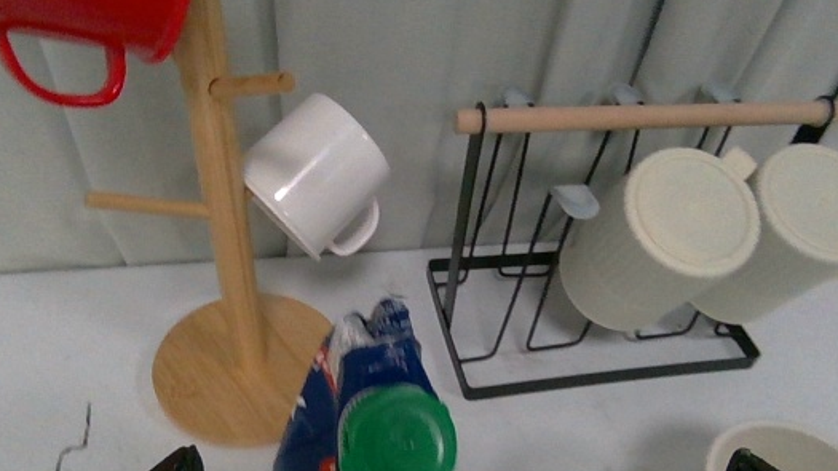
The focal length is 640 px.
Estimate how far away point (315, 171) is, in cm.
33.1
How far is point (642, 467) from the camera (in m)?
0.404
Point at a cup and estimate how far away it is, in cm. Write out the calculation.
Pixel: (318, 170)
Edge pixels: (278, 225), (367, 136)
Span in the image = sqrt((367 - 278)**2 + (225 - 136)**2) = 126 px
Real span ~ 6.7 cm
Distance = focal length * real span / span in the image = 640 * 6.7 / 126 = 34.0 cm
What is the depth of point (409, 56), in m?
0.376
